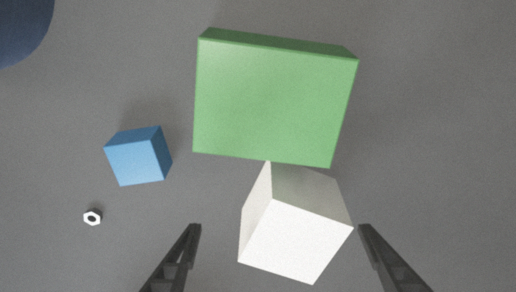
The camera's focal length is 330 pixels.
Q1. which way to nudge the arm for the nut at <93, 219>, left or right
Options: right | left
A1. left

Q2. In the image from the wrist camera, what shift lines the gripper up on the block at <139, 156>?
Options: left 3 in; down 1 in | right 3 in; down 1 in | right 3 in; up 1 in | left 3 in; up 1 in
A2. left 3 in; up 1 in

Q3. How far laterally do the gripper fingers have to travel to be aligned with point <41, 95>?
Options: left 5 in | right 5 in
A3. left 5 in

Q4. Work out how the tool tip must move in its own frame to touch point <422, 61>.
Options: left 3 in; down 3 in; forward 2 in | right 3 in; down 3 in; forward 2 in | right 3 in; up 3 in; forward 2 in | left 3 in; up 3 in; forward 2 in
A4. right 3 in; up 3 in; forward 2 in

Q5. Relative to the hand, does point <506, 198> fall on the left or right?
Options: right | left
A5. right

